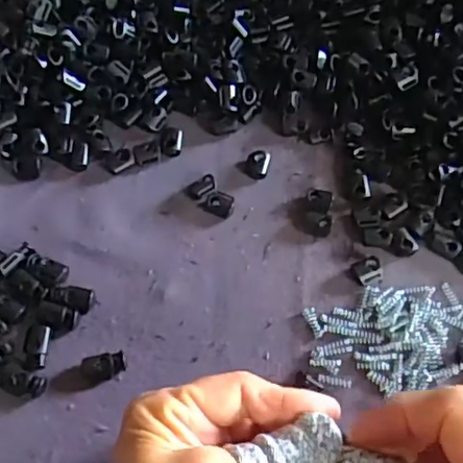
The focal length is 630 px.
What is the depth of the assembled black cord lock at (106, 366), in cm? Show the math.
Opposite edges: (81, 372), (125, 361)
Real size ≈ 2.2 cm
Apparent size = √((125 - 81)² + (372 - 361)²) = 45 px
Distance = focal length × real size / apparent size = 630 × 2.2 / 45 = 30.8 cm
